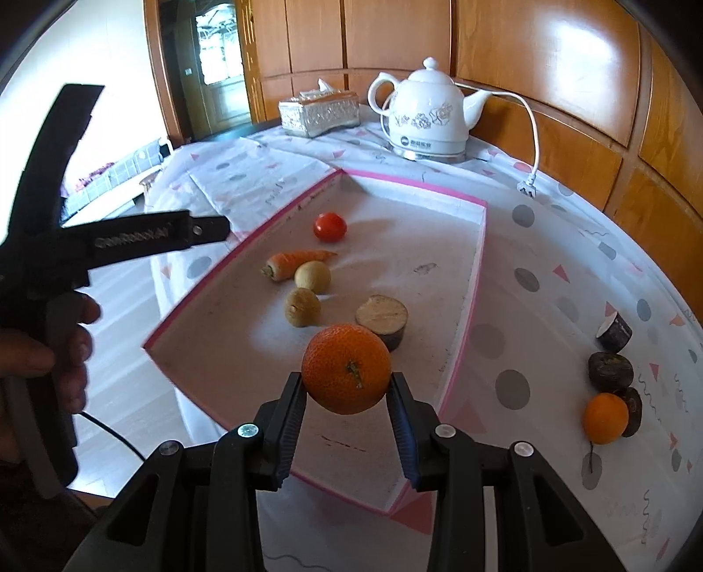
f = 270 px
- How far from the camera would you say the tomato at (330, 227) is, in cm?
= 23.7
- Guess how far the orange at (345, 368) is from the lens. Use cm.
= 10.1
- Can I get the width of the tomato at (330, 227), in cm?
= 3.0
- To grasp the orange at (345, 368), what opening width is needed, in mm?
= 37
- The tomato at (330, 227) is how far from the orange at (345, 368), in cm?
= 16.6
